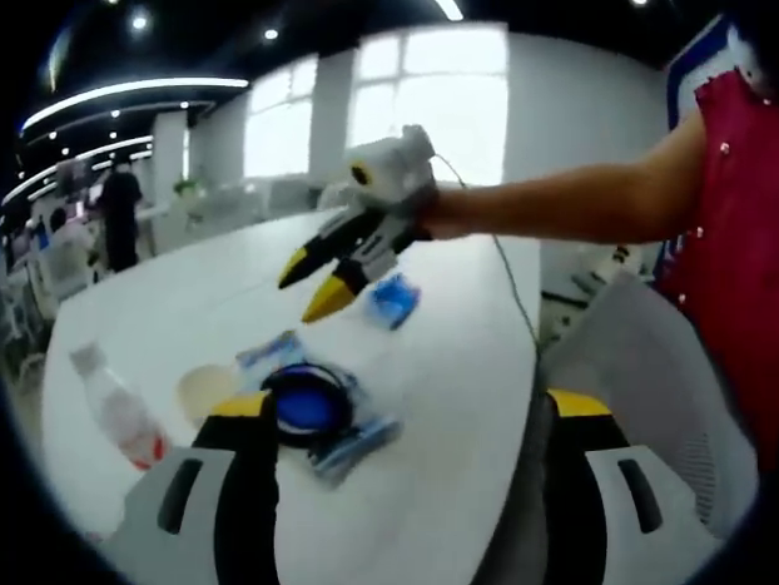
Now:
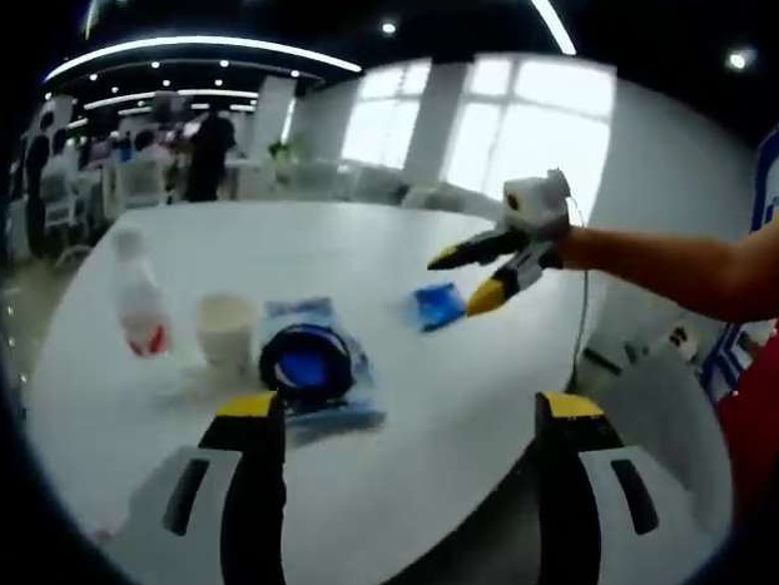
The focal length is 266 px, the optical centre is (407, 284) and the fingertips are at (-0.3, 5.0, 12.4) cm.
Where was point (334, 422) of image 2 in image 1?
[356, 451]
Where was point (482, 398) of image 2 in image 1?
[469, 375]
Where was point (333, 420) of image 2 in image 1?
[355, 450]
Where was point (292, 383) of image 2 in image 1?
[301, 430]
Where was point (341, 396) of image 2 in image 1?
[350, 424]
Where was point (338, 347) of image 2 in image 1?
[324, 377]
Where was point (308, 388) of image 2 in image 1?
[318, 429]
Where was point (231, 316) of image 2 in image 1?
[216, 389]
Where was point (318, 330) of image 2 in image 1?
[297, 367]
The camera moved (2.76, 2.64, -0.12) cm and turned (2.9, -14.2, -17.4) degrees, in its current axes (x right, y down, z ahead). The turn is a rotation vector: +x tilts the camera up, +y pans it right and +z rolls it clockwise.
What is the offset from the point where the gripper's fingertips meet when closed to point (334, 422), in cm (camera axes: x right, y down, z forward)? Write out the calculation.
In image 1: (356, 451)
Lens distortion: too large to triangulate
Estimated depth ≈ 22.5 cm
Right of the camera ≈ -7.1 cm
Down from the camera ≈ 13.3 cm
From the fingertips = (right, down, depth) - fingertips = (-7.1, 13.3, 22.5) - (-0.3, 5.0, 12.4) = (-6.8, 8.3, 10.1) cm
Would the fingertips close on that exact spot? no
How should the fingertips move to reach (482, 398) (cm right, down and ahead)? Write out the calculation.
In image 1: (469, 375)
Lens distortion: too large to triangulate
Estimated depth ≈ 31.7 cm
Right of the camera ≈ 9.9 cm
Down from the camera ≈ 15.1 cm
From the fingertips = (right, down, depth) - fingertips = (9.9, 15.1, 31.7) - (-0.3, 5.0, 12.4) = (10.2, 10.1, 19.3) cm
Would the fingertips close on that exact spot? no
